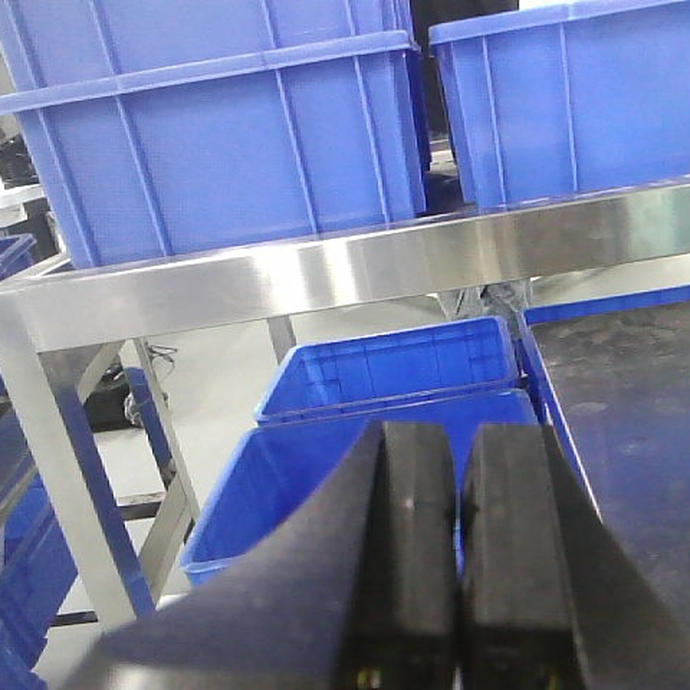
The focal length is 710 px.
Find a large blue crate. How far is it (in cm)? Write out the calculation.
Location: (288, 143)
Opposite edges: (45, 184), (414, 124)
Size in the image = √((414 - 45)² + (184 - 124)²) = 374 px
Real size ≈ 31.8 cm
Depth = focal length × real size / size in the image = 710 × 31.8 / 374 = 60.4 cm
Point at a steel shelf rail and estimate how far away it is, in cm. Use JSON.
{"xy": [55, 312], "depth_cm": 60.8}
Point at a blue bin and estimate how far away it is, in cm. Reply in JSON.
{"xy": [598, 94], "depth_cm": 62.0}
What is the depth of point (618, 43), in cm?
60.6
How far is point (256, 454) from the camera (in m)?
1.024
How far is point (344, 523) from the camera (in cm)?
8.7
